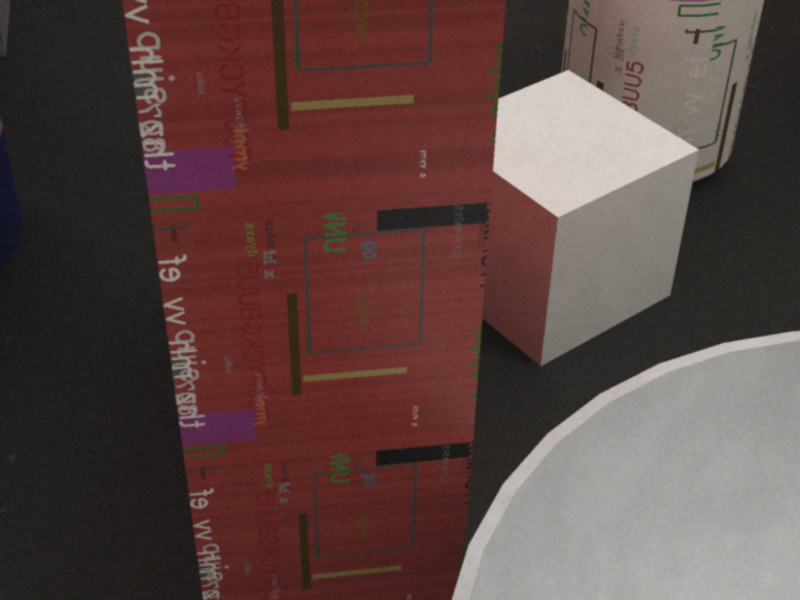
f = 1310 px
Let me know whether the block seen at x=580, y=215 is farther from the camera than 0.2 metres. Yes.
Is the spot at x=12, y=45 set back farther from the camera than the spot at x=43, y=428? Yes.
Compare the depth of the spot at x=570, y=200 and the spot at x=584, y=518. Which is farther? The spot at x=570, y=200.
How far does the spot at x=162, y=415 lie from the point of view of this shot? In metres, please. Approx. 0.386 metres.
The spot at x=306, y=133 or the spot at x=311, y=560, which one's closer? The spot at x=306, y=133.
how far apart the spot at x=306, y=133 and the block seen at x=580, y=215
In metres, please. Approx. 0.180 metres.
